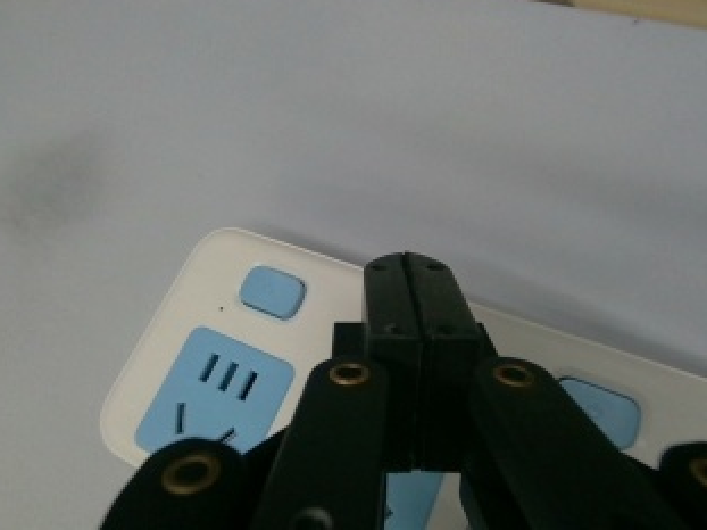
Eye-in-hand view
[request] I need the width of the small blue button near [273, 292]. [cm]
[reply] 1.3cm
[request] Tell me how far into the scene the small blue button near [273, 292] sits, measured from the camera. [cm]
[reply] 13.7cm
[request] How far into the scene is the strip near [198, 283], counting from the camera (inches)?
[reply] 5.7in
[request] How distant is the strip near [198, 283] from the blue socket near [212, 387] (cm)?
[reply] 3.2cm
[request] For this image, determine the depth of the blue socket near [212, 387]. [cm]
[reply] 12.9cm
